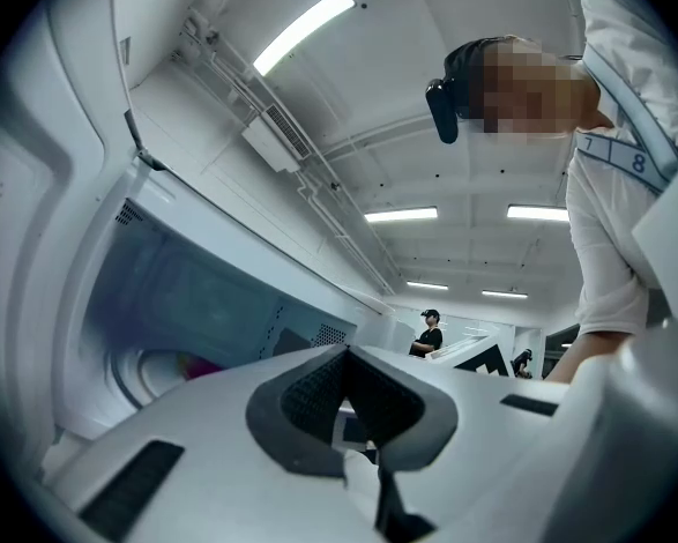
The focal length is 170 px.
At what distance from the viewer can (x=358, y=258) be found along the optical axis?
175.23 inches

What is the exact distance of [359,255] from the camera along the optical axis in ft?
14.30

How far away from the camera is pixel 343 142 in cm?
218.2

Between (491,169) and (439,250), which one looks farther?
(439,250)

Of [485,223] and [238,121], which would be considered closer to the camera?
[238,121]

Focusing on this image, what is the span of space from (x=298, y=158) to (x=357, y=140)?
88.0cm

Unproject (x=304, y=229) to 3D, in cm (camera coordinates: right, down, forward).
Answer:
(-69.5, -84.0, 338.4)

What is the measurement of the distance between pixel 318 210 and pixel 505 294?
489.7 cm

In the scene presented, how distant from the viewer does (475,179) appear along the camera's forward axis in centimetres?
210.4

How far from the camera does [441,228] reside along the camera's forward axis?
11.366 ft

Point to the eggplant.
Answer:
[202, 367]

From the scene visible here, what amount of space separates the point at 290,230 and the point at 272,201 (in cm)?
62.3

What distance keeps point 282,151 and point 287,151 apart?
0.07 meters

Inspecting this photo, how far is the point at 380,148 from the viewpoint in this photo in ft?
7.51

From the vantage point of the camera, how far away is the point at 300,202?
127.45 inches

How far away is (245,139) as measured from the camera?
7.100 feet

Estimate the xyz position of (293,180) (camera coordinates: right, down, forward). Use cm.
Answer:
(-86.4, -170.8, 301.0)

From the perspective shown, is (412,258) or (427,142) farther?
(412,258)
